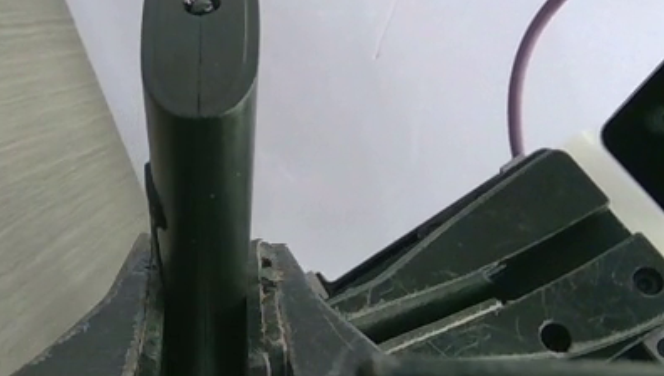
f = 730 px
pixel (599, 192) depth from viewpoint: 9 inches.
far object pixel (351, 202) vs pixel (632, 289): Pixel (351, 202).
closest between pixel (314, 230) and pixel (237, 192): Pixel (237, 192).
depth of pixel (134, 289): 4 inches.
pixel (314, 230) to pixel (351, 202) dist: 2 inches.
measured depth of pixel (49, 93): 28 inches.
